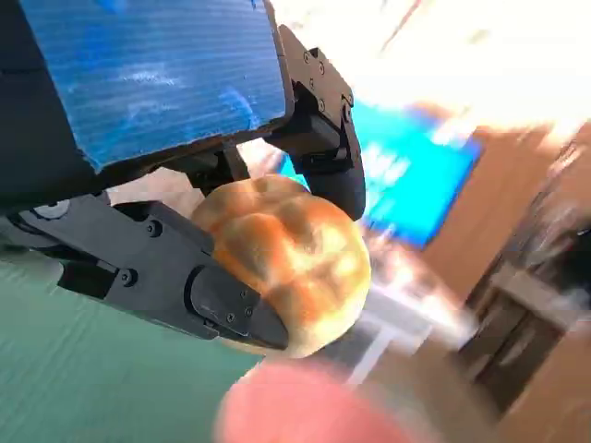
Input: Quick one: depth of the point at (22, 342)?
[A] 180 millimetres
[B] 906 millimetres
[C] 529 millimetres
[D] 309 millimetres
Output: D
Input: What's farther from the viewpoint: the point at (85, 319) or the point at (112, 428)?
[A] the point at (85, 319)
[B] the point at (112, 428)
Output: A
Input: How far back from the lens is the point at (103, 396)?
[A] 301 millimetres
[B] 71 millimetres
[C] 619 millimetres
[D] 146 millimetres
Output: A
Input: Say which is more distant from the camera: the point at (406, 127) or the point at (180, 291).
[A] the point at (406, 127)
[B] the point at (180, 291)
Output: A
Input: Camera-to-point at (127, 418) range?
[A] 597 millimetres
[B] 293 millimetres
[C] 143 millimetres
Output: B
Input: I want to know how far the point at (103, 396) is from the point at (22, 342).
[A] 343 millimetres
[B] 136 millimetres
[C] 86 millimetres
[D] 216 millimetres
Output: C
